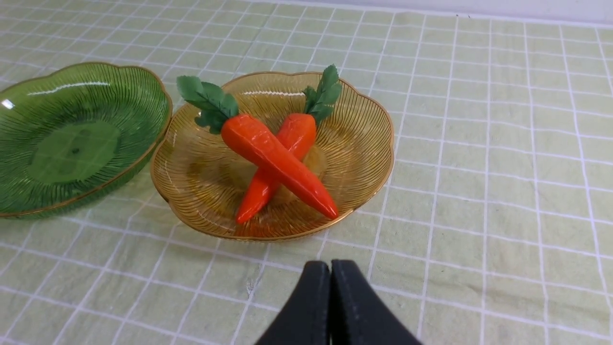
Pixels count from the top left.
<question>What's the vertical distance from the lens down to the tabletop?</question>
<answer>It's 35.0 cm up.</answer>
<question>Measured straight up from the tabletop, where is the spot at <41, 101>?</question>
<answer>Its height is 2.8 cm.</answer>
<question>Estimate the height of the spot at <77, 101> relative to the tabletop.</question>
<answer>Its height is 1.7 cm.</answer>
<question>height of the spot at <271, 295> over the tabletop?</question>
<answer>Its height is 0.0 cm.</answer>
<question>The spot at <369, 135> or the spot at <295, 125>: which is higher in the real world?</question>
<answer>The spot at <295, 125> is higher.</answer>
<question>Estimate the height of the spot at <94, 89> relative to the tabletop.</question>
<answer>Its height is 2.5 cm.</answer>
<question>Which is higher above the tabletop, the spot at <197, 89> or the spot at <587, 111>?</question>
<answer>It's the spot at <197, 89>.</answer>
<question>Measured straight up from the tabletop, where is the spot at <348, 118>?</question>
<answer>Its height is 1.7 cm.</answer>
